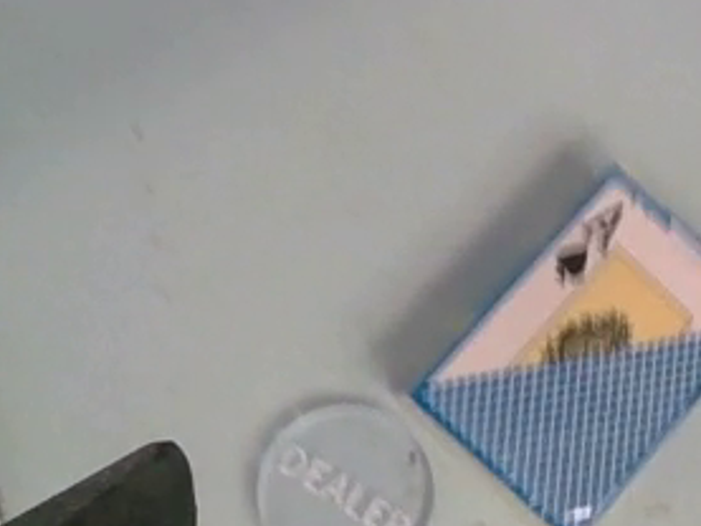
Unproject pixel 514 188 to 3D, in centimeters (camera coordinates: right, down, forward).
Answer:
(5.1, -2.3, 32.9)

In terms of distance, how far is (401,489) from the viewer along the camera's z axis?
31.6 centimetres

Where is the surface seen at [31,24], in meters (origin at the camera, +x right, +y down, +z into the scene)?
(-0.087, -0.067, 0.328)

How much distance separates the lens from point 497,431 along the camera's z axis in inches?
11.78

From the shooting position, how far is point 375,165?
328 millimetres

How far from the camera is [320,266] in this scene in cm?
32.4

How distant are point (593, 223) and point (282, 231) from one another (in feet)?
0.296

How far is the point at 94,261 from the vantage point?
321 millimetres

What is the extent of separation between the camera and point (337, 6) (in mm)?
333

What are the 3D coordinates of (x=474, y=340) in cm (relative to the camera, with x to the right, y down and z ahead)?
(3.6, 2.2, 30.2)

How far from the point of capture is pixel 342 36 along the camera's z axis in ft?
1.089

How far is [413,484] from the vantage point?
0.316 meters

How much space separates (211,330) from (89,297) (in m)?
0.034

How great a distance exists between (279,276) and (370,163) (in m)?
0.043

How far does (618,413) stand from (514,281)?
0.048 m

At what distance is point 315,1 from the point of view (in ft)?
1.092

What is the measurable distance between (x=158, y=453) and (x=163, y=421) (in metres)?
0.178

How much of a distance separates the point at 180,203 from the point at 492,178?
0.091m
